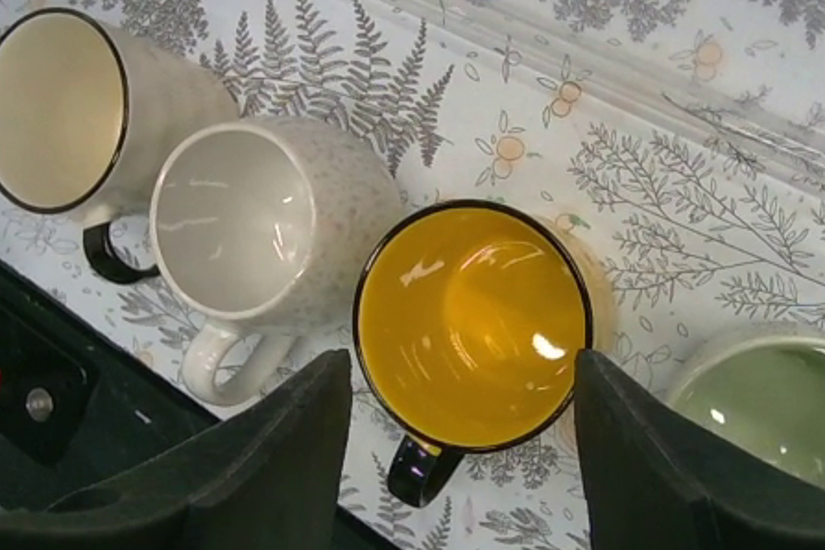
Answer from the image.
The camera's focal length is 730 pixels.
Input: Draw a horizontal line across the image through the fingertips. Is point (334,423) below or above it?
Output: below
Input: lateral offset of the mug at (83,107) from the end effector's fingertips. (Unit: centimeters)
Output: left by 18.2 cm
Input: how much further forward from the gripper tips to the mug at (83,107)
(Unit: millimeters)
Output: 198 mm
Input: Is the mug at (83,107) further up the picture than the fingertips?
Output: yes
